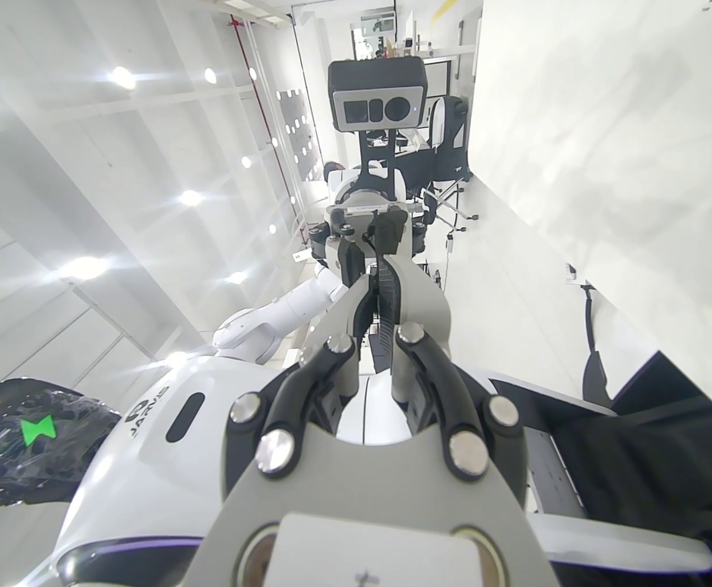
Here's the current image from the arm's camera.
Which sits in front relative to the camera, point <317, 550> or point <541, 164>? Reply in plain English.
Answer: Checking point <317, 550> against point <541, 164>, the one with less depth is point <317, 550>.
Please tell me whether point <218, 224> or point <542, 165> is farther from the camera. Reply in plain English.
Answer: In this photo, of point <218, 224> and point <542, 165>, the more distant one is point <218, 224>.
Tell me how far into the scene point <650, 142> sits, measured from the camera. Reply in plain English.
Answer: The photo places point <650, 142> at a depth of 16.6 centimetres.
Point <161, 105>: more than 640 centimetres from the lens or not? Answer yes or no.
Answer: no
Give the depth of point <448, 92> relative to the camera. Reply in plain English.
Answer: Seen from the camera, point <448, 92> lies at a depth of 279.6 centimetres.
In three-dimensional space, how far apart are point <650, 142> and point <448, 92>? Reply in plain English.
Answer: A string stretched from point <650, 142> to point <448, 92> would measure 362.9 centimetres.
Please give distance of point <317, 550> from point <161, 105>. Reply in plain English.
Answer: The Euclidean distance from point <317, 550> to point <161, 105> measures 604.3 centimetres.
